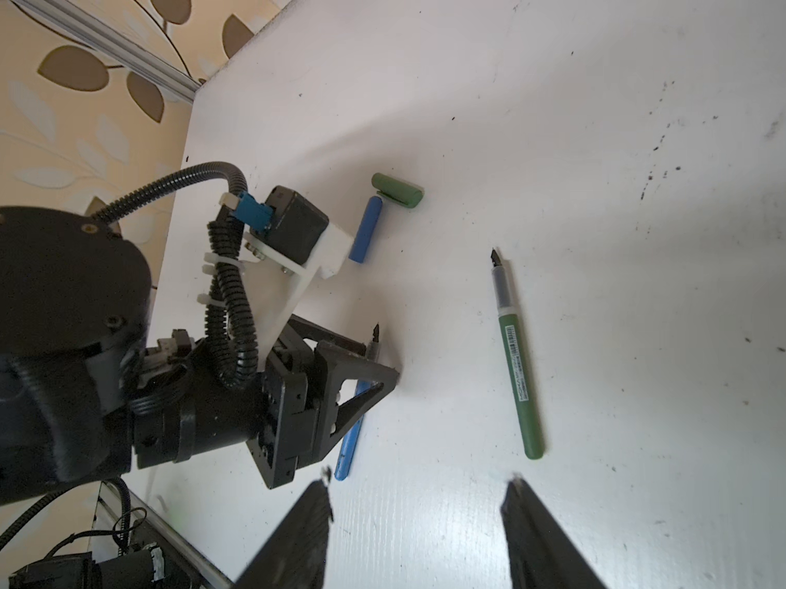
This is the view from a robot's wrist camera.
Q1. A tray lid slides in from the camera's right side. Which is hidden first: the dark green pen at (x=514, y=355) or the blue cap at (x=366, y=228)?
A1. The dark green pen

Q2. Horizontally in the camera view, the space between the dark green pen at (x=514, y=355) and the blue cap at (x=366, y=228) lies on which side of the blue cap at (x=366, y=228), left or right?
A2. Right

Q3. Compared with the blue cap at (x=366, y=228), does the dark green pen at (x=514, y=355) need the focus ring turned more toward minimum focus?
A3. Yes

